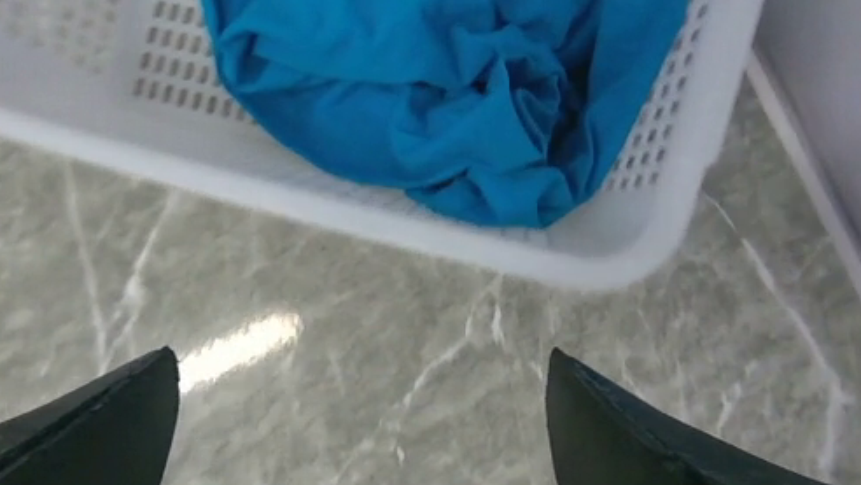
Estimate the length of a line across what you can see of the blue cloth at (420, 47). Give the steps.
Physical span: about 21.3 cm
Edges: (214, 47), (671, 47)
Apparent span = 671 - 214 = 457 px
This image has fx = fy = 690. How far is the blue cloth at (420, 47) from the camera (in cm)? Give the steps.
Distance from the camera = focal length * physical span / apparent span = 690 * 21.3 / 457 = 32.2 cm
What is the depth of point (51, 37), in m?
0.36
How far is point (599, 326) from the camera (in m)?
0.38
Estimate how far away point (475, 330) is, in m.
0.39
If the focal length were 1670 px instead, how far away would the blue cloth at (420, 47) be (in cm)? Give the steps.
Distance from the camera = focal length * physical span / apparent span = 1670 * 21.3 / 457 = 77.8 cm
